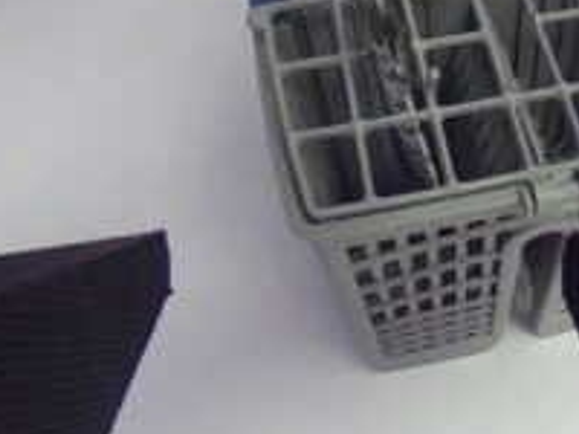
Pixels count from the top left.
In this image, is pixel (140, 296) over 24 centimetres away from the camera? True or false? false
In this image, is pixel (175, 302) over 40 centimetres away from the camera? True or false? false
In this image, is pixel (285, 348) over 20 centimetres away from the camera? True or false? true
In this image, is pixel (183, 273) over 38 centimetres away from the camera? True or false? false
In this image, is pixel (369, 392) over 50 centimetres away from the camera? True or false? false
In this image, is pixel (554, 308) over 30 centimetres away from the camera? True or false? false
